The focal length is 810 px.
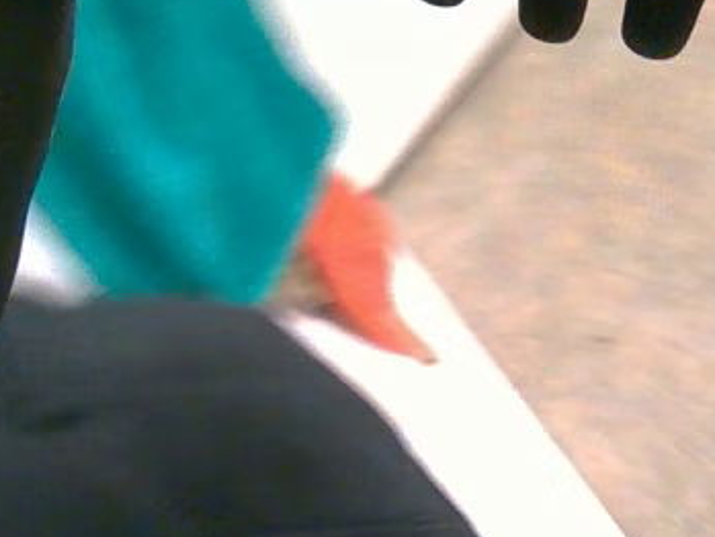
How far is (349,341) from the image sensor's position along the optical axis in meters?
0.580

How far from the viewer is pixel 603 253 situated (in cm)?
76.6

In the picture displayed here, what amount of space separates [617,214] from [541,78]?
7.92 inches

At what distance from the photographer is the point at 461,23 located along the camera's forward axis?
91.7 cm

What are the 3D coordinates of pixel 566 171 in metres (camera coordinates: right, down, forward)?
(0.215, -0.099, 0.826)

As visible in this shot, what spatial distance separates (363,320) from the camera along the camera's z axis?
0.582 m

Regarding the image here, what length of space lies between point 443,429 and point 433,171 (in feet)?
1.470

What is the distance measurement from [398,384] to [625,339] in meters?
0.256

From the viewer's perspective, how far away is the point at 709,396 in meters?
0.652

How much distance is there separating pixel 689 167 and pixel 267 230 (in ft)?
1.422

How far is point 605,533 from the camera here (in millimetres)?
633

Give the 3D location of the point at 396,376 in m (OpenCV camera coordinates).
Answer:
(0.029, 0.080, 0.593)

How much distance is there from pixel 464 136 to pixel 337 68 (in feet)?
0.538

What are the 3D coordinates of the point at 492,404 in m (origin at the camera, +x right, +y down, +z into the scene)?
(0.119, 0.120, 0.700)

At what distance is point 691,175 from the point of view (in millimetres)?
729

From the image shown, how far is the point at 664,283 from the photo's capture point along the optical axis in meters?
0.714

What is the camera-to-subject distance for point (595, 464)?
0.702 metres

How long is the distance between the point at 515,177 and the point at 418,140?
0.157 meters
